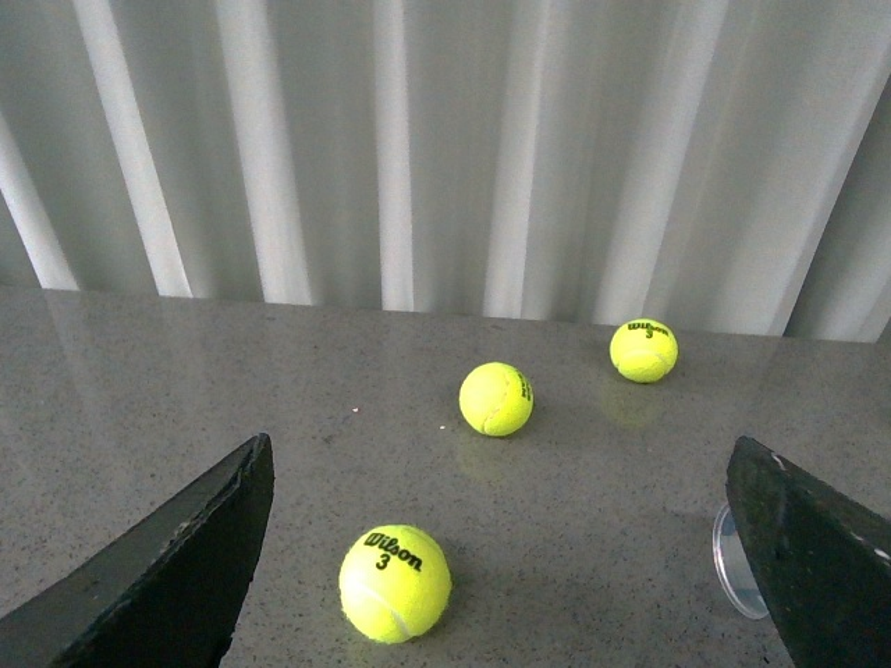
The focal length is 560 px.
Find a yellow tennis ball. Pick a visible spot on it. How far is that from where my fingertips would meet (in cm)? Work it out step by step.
Where the fingertips would meet: at (493, 459), depth ≈ 10.2 cm
Yellow tennis ball: at (394, 571), depth ≈ 32.6 cm
Forward = object depth - fingertip depth = 32.6 - 10.2 = 22.4 cm
Right of the fingertips ≈ -3.8 cm
Down from the fingertips ≈ 11.4 cm
Distance = sqrt(forward^2 + right^2 + down^2) = sqrt(22.4^2 + (-3.8)^2 + 11.4^2) = 25.4 cm
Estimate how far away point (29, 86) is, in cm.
60.6
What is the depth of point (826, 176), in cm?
59.6
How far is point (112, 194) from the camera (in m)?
0.675
